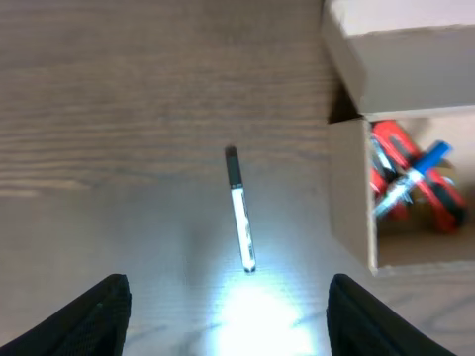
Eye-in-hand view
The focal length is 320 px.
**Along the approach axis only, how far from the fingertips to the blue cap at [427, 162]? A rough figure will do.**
24 cm.

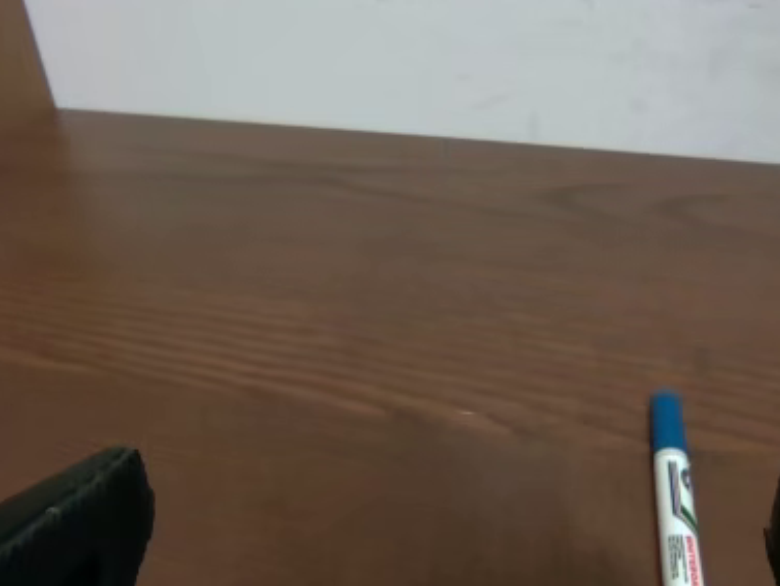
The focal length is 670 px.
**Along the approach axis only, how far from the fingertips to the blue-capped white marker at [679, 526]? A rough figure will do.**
12 cm.

